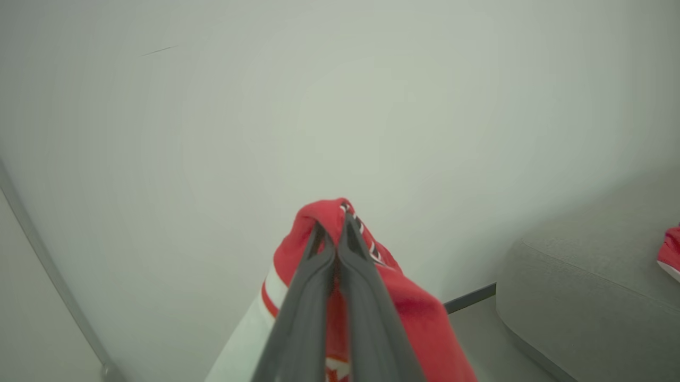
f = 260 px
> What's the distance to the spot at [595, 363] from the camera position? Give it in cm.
It's roughly 44.9 cm from the lens.
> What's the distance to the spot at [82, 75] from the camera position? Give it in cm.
It's roughly 48.1 cm from the lens.
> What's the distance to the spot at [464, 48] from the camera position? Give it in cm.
It's roughly 65.7 cm from the lens.
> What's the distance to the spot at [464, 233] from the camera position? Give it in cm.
It's roughly 81.6 cm from the lens.
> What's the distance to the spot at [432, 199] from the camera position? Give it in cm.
It's roughly 75.4 cm from the lens.
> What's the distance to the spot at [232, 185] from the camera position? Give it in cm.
It's roughly 61.6 cm from the lens.
